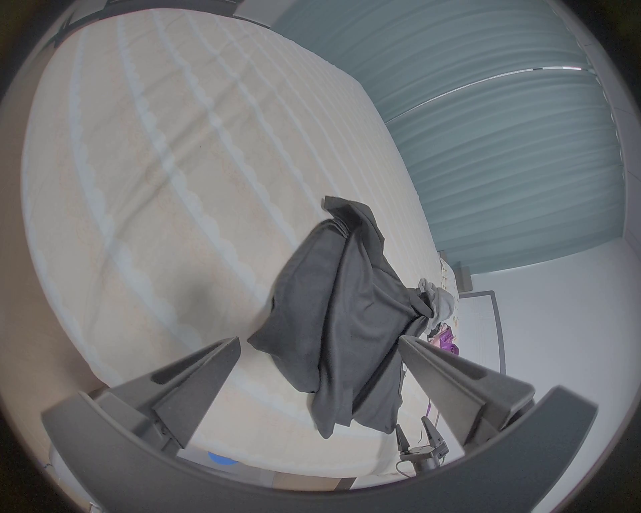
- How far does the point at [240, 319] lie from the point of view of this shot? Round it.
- Somewhere near 6in.
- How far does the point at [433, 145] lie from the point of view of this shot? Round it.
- Somewhere near 42in.
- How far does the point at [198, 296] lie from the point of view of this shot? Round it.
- Somewhere near 5in.
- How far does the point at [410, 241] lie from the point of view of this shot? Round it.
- Somewhere near 25in.
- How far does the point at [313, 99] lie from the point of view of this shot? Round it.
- Somewhere near 13in.
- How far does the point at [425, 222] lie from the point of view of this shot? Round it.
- Somewhere near 42in.
